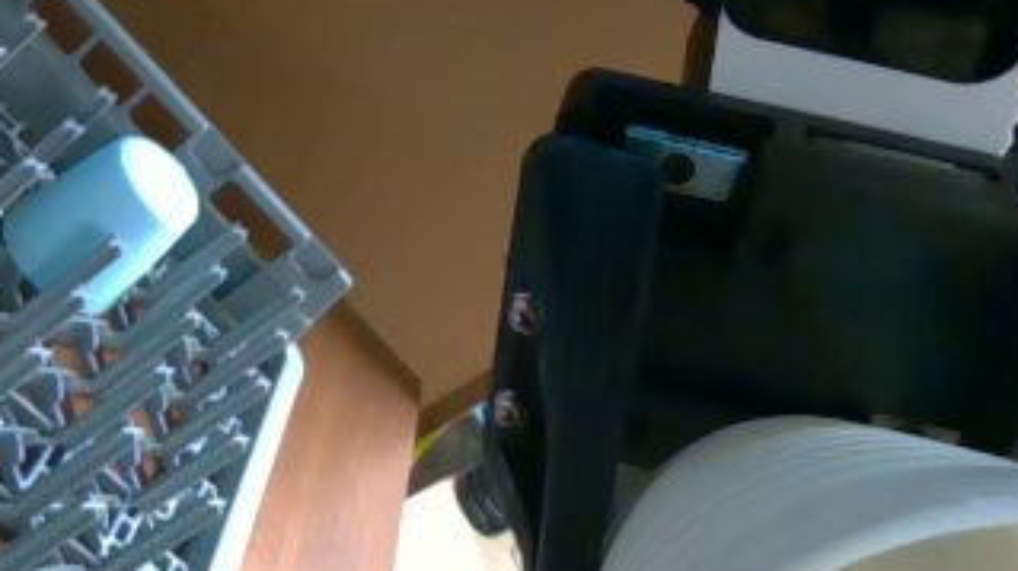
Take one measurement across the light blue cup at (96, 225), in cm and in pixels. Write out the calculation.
True size ≈ 10.1 cm
Edges: (37, 284), (168, 154)
Size in pixels = sqrt((168 - 37)^2 + (284 - 154)^2) = 185 px
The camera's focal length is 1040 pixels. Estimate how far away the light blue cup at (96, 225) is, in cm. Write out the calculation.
Distance from the camera = focal length * true size / size in pixels = 1040 * 10.1 / 185 = 56.8 cm
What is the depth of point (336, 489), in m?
0.77
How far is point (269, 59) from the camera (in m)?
0.73
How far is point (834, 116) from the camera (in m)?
0.17
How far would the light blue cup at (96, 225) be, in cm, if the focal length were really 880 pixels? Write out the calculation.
Distance from the camera = focal length * true size / size in pixels = 880 * 10.1 / 185 = 48.0 cm
